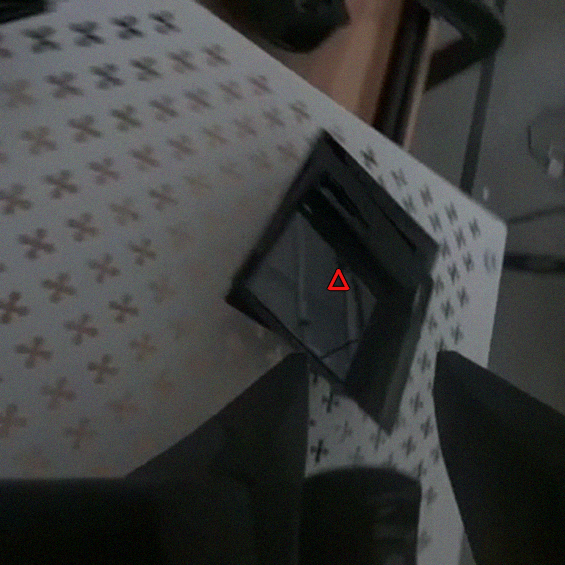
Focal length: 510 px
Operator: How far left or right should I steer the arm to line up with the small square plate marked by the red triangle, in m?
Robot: For the small square plate marked by the red triangle: 0.007 m left.
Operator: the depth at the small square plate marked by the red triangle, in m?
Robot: The depth is 0.155 m.
